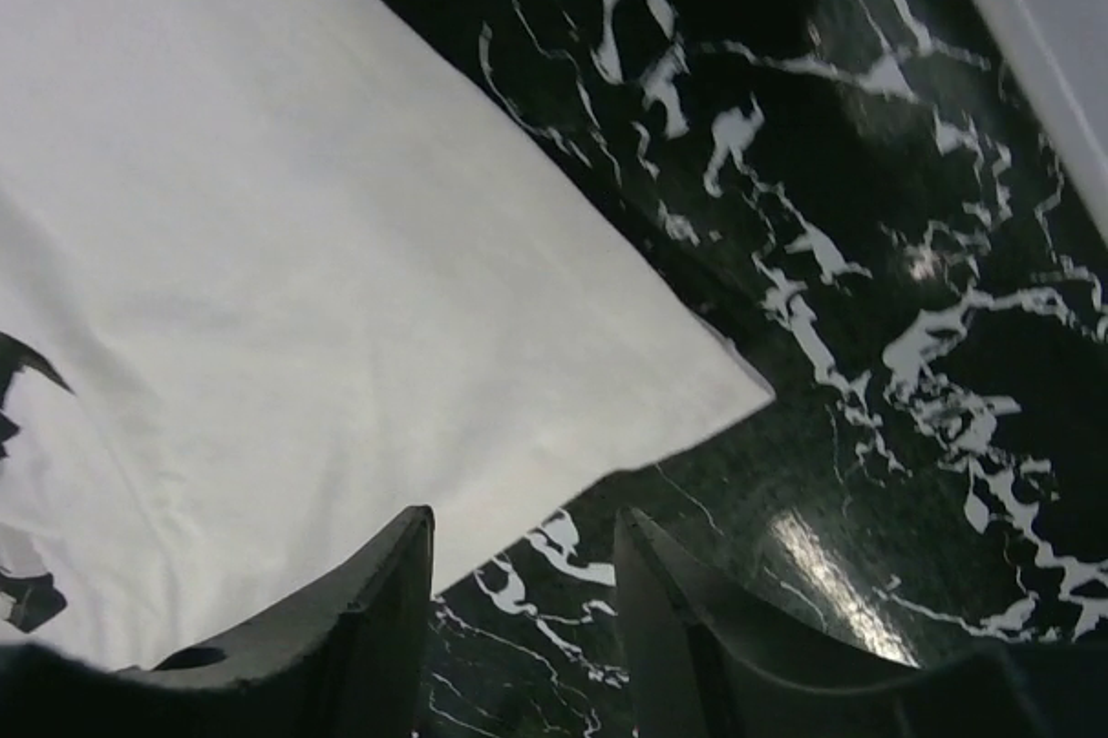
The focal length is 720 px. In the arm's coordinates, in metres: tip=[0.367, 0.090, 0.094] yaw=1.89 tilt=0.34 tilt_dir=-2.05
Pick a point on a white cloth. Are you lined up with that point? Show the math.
White cloth: pixel (326, 305)
Going straight down, the gripper lands at: (588, 345)
Error right in the image ~ -0.084 m
Error up in the image ~ 0.003 m
Image right, in the arm's axes = (cos(yaw), sin(yaw)) = (cos(1.89), sin(1.89)) = (-0.314, 0.949)
Image up, in the arm's axes = (-sin(yaw), cos(yaw)) = (-0.949, -0.314)
Move = error right * image right + error up * image up = -0.084 * (-0.314, 0.949) + 0.003 * (-0.949, -0.314) = (0.024, -0.081) m
Goal = tip + move = (0.367, 0.090) + (0.024, -0.081) = (0.391, 0.009) m
Distance to move = sqrt(0.024**2 + (-0.081)**2) = 0.084 m
Lined up (within 0.02 m)? 0.084 >= 0.02, so no
